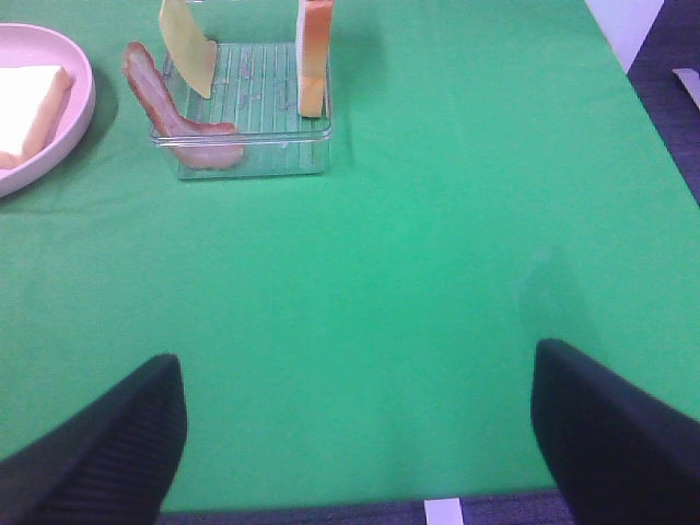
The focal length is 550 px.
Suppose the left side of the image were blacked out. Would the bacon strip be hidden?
yes
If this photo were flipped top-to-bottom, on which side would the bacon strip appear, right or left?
left
